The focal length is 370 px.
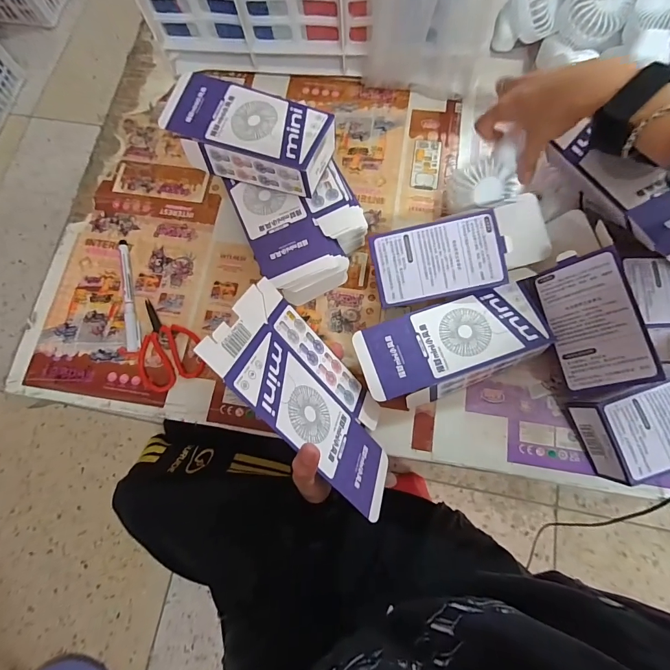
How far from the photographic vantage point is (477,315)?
0.39m

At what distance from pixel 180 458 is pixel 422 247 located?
42.4 centimetres

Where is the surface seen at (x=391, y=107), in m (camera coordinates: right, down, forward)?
(0.078, -0.317, 0.518)

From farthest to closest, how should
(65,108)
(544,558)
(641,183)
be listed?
(65,108) > (544,558) > (641,183)

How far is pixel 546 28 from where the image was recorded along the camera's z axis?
476 millimetres

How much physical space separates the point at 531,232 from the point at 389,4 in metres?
0.27

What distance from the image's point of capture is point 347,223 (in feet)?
1.39

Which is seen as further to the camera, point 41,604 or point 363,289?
point 41,604

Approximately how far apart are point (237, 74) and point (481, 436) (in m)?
0.59

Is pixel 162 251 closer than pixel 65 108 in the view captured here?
Yes

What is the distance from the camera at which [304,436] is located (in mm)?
313

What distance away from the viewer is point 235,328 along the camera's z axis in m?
0.30

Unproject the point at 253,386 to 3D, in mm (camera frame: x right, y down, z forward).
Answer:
(-64, 40, 292)

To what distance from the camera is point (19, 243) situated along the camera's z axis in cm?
132.2

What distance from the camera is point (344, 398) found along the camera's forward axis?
376 millimetres

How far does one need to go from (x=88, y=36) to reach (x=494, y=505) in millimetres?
2193

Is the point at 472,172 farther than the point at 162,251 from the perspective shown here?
No

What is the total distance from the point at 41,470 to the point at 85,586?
354 millimetres

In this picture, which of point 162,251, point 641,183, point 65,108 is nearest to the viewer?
point 641,183

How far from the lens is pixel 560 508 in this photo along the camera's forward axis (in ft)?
3.31

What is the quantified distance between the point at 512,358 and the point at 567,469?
0.13 meters

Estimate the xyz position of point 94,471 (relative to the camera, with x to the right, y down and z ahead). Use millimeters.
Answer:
(-715, 405, 1106)

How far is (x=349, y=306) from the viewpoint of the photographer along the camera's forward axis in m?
0.45
